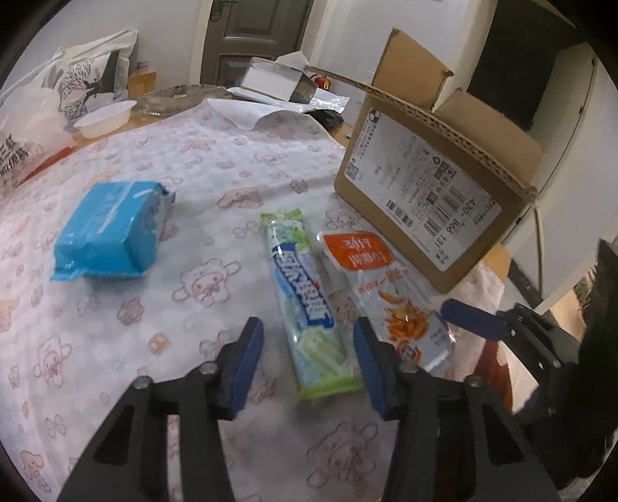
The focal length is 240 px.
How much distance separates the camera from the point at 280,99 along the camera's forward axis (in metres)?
0.32

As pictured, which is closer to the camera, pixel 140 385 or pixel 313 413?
pixel 140 385

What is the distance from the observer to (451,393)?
0.06 metres

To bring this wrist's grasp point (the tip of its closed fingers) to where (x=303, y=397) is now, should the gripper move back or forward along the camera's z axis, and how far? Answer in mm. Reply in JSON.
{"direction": "back", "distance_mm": 22}

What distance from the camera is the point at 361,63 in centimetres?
130.7

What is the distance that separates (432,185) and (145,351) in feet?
0.71

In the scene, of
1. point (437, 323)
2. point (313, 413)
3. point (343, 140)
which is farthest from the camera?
point (343, 140)

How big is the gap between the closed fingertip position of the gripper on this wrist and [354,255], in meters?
0.07

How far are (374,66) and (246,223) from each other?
6.049 ft

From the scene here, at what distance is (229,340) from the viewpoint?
122 millimetres

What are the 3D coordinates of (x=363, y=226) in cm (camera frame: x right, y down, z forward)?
(5.2, -3.2, 21.5)

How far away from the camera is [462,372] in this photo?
135mm

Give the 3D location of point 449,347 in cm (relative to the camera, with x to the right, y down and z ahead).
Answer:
(10.7, 6.5, 14.6)

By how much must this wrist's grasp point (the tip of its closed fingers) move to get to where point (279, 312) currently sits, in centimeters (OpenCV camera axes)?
(-1.7, -0.4, 1.0)

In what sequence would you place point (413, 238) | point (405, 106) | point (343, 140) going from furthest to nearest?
point (343, 140)
point (413, 238)
point (405, 106)

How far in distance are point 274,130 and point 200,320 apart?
1.040ft

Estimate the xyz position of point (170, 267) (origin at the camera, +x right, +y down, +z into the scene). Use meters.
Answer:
(-0.093, 0.004, 0.141)

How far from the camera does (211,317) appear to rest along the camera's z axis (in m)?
0.13

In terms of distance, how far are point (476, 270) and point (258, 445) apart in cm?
26.5

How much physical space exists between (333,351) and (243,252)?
0.302 feet

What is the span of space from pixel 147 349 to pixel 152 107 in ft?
1.47

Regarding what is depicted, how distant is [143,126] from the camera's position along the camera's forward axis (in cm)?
28.6

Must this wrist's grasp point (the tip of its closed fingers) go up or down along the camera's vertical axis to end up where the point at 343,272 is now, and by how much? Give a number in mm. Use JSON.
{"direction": "up", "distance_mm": 27}

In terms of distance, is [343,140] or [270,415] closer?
[270,415]

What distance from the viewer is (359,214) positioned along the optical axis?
0.23 meters

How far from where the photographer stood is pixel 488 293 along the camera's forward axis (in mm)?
203

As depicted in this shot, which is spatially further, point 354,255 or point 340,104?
point 340,104
